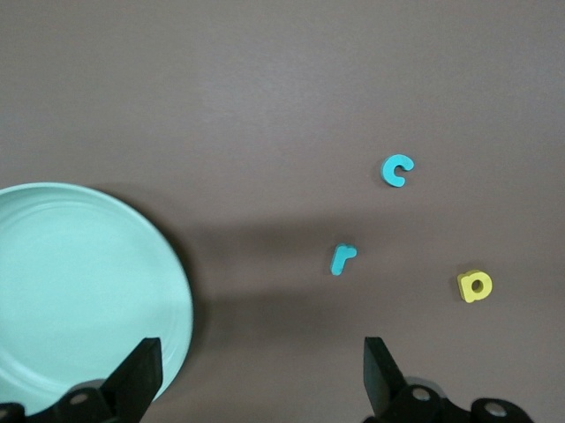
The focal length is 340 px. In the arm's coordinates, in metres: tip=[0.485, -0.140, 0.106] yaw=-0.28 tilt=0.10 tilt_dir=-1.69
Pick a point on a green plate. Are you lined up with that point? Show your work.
Green plate: pixel (93, 281)
Spot straight below the gripper: (270, 264)
Error right in the image: about -0.143 m
Error up in the image: about -0.009 m
Image right, in the arm's axes = (cos(yaw), sin(yaw)) = (cos(-0.28), sin(-0.28)) = (0.961, -0.276)
Image up, in the arm's axes = (-sin(yaw), cos(yaw)) = (0.276, 0.961)
Move = error right * image right + error up * image up = -0.143 * (0.961, -0.276) + (-0.009) * (0.276, 0.961) = (-0.140, 0.031) m
Target = tip + move = (0.485, -0.140) + (-0.140, 0.031) = (0.345, -0.109) m
Length of the move = sqrt((-0.140)^2 + 0.031^2) = 0.143 m
Lined up (within 0.02 m)? 0.143 >= 0.02, so no
